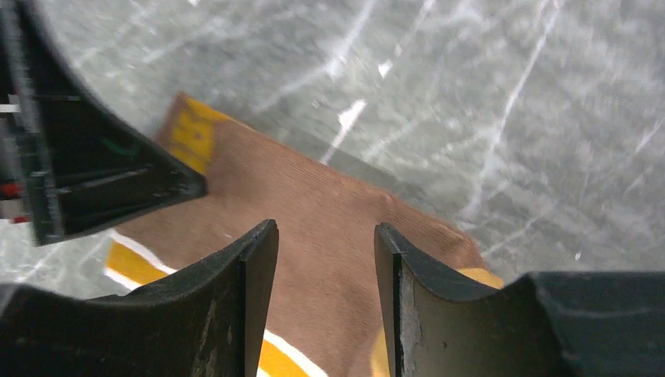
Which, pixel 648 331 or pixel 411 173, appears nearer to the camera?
pixel 648 331

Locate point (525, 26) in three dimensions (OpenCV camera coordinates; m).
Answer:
(0.105, -0.091, 0.191)

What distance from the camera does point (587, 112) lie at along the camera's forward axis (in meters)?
0.176

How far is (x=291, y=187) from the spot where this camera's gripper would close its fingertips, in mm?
63

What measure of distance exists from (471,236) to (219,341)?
0.152 m

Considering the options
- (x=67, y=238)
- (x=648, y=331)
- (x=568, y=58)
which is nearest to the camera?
(x=648, y=331)

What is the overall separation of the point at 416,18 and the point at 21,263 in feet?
1.334

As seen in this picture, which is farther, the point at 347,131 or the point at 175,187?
the point at 347,131

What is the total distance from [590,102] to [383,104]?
0.364 ft

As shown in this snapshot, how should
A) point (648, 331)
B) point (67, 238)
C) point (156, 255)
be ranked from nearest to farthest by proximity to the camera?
point (648, 331), point (67, 238), point (156, 255)

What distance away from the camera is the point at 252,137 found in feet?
0.691

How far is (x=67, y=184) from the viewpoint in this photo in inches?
5.96

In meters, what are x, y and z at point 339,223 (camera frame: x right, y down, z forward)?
(0.000, 0.021, 0.199)

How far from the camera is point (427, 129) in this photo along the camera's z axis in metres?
0.203

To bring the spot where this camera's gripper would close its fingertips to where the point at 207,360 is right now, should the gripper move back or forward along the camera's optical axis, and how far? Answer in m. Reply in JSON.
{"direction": "back", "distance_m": 0.079}

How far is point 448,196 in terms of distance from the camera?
0.196 metres

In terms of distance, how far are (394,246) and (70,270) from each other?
1.050ft

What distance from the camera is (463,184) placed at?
7.63 inches

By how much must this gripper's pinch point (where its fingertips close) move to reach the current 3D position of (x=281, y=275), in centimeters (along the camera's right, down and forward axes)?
(-2.9, 3.5, 5.8)

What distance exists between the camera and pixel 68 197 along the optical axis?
0.153m

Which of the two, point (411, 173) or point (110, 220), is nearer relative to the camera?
point (110, 220)

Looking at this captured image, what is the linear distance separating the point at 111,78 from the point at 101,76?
0.014 meters

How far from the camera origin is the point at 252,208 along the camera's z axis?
21.1 centimetres

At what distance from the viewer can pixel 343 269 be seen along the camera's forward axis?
7.73 inches

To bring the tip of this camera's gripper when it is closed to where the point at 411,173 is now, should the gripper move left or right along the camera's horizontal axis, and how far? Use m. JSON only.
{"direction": "right", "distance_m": 0.049}

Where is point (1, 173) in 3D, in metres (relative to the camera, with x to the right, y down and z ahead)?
(-0.151, -0.006, 0.151)

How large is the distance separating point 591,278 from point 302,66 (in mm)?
229
